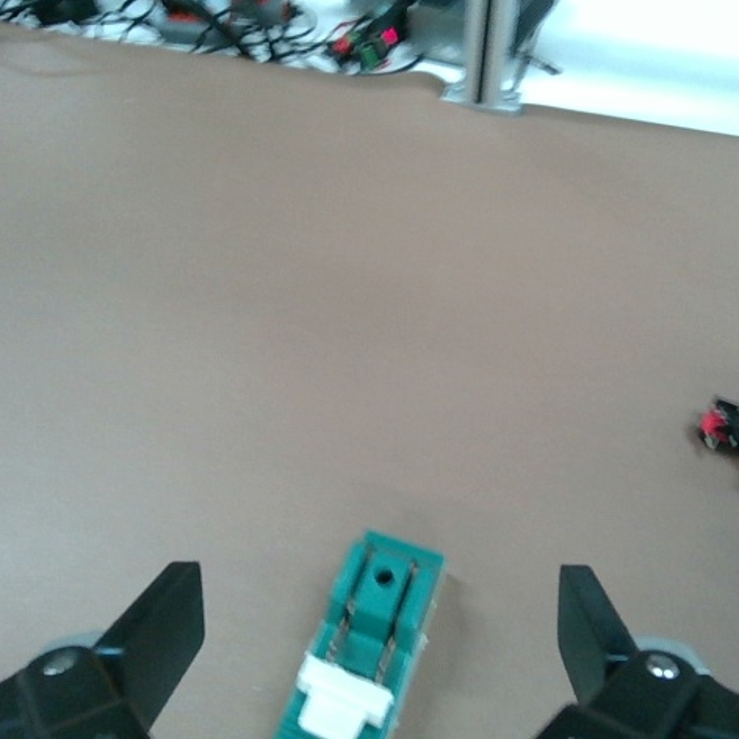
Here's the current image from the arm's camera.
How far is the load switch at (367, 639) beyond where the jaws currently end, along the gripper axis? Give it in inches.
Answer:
3.9in
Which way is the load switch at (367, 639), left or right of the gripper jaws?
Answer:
Left
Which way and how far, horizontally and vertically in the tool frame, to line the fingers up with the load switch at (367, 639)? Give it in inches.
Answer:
0.5in left / 2.6in down
